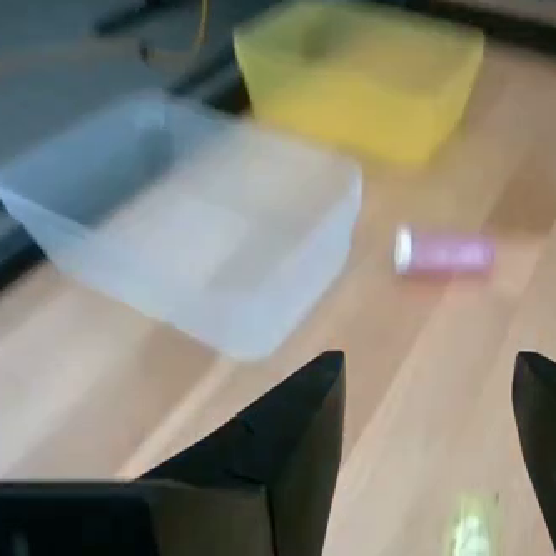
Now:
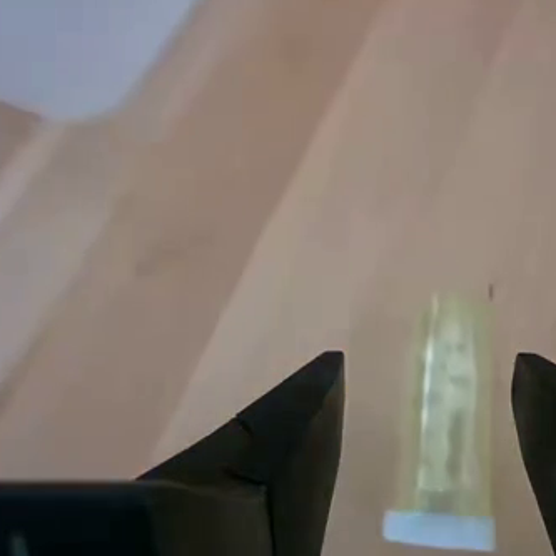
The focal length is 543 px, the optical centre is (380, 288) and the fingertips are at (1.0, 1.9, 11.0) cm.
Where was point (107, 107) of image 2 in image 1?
[265, 355]
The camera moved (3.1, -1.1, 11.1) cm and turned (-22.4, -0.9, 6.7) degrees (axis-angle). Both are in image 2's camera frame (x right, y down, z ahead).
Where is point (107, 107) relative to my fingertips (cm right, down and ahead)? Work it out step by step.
Match in image 1: (265, 355)
Lens distortion: small
Without the rotation = (265, 355) rotated by (22.4, 0.9, -6.7) degrees = (267, 152)
Parallax in x = 267 − 107 = 160 px
Pixels from centre = 267 − 380 = -113 px
Depth = (focal length × move right − pixels from centre × move ahead) / parallax = (543 × 3.1 − (-113) × 11.1) / 160 = (1683.3 − (-1254.3)) / 160 = 2937.6 / 160 = 18.4 cm
Right of the camera = (x − centre x) × depth / focal length = (107 − 380) × 18.4 / 543 = -9.3 cm
Down from the camera = (y − centre y) × depth / focal length = (107 − 288) × 18.4 / 543 = -6.1 cm
From the fingertips = (right, down, depth) − fingertips = (-9.3, -6.1, 18.4) − (1.0, 1.9, 11.0) = (-10.3, -8.0, 7.4) cm
Between the fingers? no
